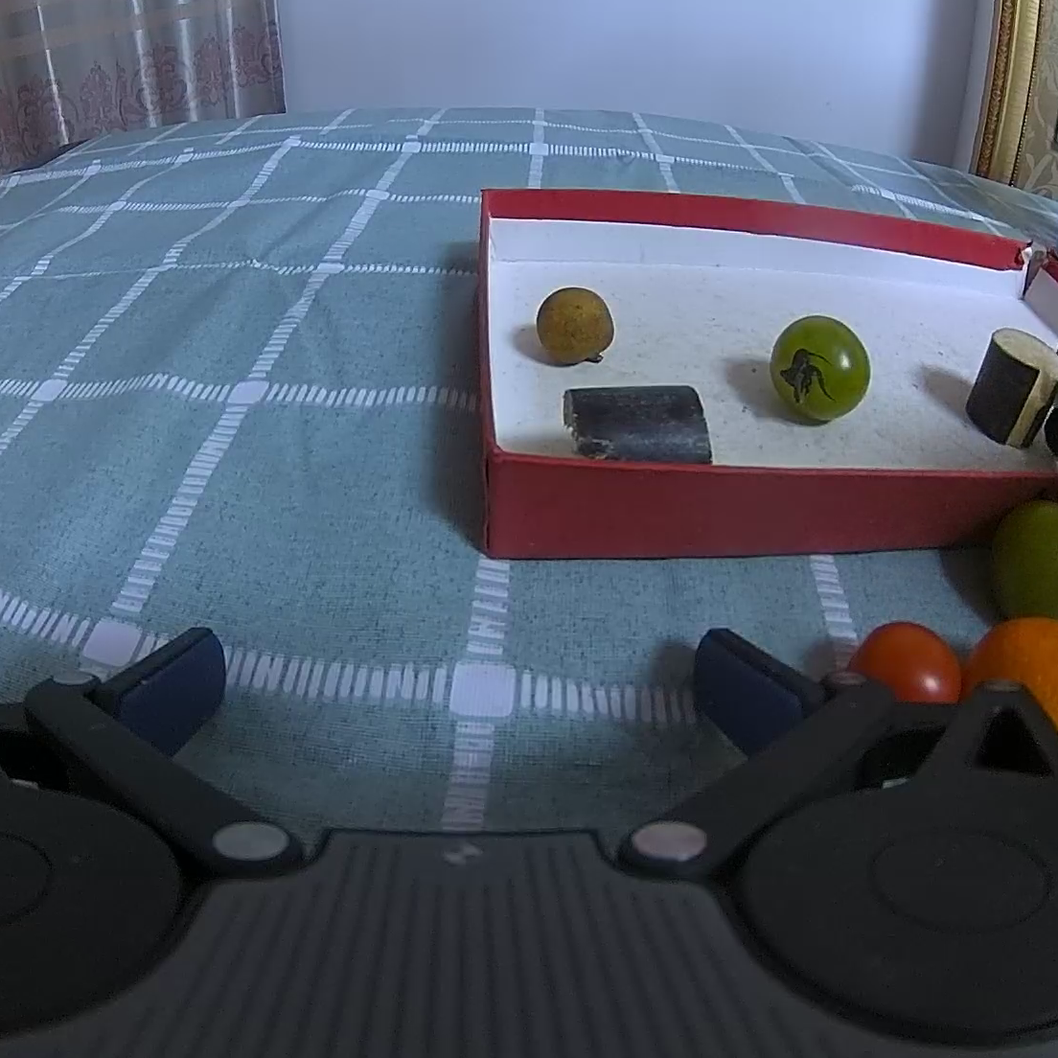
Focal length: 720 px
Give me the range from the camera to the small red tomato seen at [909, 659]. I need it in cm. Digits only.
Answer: 12.4
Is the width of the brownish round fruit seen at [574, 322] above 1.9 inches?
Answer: no
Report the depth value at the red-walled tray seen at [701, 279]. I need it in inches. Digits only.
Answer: 11.6
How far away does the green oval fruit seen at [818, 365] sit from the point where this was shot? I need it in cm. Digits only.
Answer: 19.9
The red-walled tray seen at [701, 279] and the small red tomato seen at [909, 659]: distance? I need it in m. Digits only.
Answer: 0.211
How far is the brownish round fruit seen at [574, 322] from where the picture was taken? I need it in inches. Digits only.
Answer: 9.0
